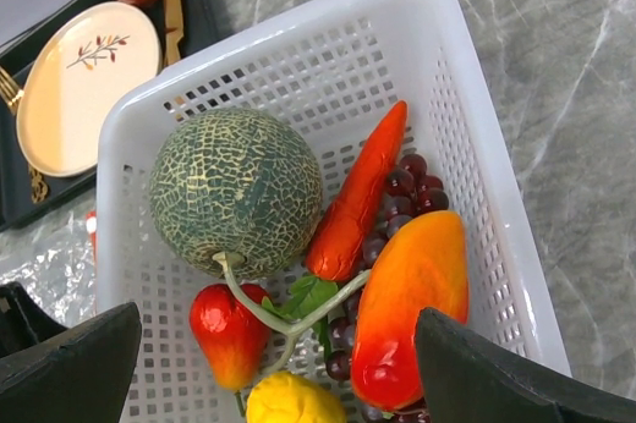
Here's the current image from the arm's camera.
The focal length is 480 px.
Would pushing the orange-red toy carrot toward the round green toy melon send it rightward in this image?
no
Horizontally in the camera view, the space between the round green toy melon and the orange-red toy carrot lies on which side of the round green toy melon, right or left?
right
